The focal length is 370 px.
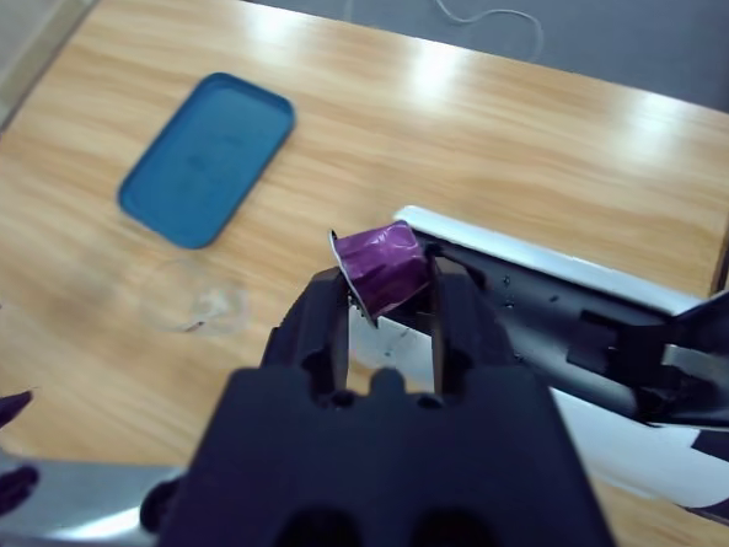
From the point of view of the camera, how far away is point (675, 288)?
34.9 cm

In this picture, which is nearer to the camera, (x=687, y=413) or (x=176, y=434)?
(x=687, y=413)

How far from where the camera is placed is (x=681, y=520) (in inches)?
11.48

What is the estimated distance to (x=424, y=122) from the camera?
0.46m

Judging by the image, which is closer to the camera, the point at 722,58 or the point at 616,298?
the point at 616,298

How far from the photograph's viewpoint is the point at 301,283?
430 mm

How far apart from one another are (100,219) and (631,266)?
65.5 centimetres

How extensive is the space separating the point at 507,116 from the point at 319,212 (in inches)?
10.12

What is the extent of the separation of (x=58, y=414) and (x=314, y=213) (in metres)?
0.39

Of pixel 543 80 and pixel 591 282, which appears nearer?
pixel 591 282

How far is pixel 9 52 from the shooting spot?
2.460 ft

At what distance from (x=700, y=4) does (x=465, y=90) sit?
155.2 cm

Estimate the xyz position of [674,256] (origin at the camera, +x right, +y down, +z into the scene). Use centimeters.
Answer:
(32.0, -1.8, 35.7)

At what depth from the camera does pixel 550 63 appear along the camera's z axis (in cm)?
128.4

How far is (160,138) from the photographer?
52.6 centimetres

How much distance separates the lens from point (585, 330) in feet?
0.53

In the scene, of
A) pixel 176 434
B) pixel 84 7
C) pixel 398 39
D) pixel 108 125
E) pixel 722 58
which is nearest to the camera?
pixel 176 434

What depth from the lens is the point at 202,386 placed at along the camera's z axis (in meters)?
0.42

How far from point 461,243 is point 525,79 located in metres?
0.38

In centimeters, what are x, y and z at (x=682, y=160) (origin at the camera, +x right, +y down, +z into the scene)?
(35.2, -12.6, 38.4)

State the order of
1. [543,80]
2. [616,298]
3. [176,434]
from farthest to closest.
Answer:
[543,80] → [176,434] → [616,298]

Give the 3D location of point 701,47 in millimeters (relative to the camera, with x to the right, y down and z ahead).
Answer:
(1173, -792, 1189)

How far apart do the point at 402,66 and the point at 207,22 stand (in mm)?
326
